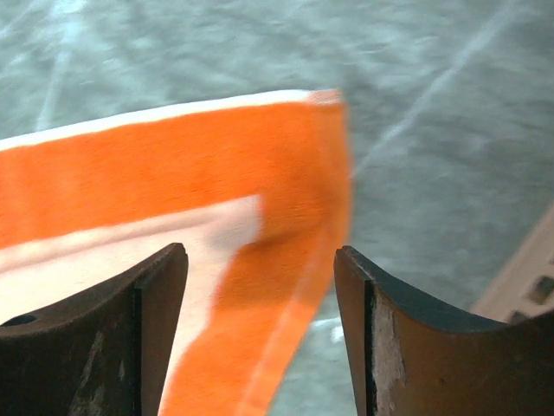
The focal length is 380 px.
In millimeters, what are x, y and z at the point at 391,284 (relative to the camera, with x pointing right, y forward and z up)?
(30, 98, -20)

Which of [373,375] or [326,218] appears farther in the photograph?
[326,218]

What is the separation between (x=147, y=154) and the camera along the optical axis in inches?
7.31

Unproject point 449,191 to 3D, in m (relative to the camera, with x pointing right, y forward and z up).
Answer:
(0.088, 0.191, 0.008)

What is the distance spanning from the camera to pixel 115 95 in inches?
7.25

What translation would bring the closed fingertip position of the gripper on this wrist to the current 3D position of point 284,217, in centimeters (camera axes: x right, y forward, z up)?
(1.0, 4.1, 1.3)

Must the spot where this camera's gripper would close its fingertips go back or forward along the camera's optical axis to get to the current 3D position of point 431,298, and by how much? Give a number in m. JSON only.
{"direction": "back", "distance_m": 0.060}

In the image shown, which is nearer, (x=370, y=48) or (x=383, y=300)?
(x=383, y=300)

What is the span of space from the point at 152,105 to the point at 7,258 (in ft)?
0.355

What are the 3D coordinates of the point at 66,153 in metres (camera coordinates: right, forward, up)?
(-0.105, 0.185, 0.027)

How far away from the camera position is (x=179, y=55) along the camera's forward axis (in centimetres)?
18.3

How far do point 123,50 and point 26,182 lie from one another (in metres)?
0.081

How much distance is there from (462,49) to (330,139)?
8.0 cm

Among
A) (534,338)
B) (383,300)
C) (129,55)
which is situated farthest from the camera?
(129,55)

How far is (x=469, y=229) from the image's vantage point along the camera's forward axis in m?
0.193

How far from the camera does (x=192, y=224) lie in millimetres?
190

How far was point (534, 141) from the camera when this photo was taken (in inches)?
7.48

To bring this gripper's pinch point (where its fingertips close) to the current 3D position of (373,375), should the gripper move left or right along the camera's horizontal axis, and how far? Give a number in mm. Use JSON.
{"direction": "right", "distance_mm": 31}

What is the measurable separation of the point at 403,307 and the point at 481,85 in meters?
0.154

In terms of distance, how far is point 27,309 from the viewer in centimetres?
19.2

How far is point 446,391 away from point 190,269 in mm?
152

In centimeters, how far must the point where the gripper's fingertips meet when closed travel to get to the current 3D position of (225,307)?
5.9

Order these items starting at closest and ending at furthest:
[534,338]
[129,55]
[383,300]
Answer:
[534,338]
[383,300]
[129,55]

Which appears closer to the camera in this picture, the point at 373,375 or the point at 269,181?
the point at 373,375

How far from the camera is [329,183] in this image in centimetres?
18.9

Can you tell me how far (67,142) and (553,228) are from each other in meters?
0.245

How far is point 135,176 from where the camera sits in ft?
0.611
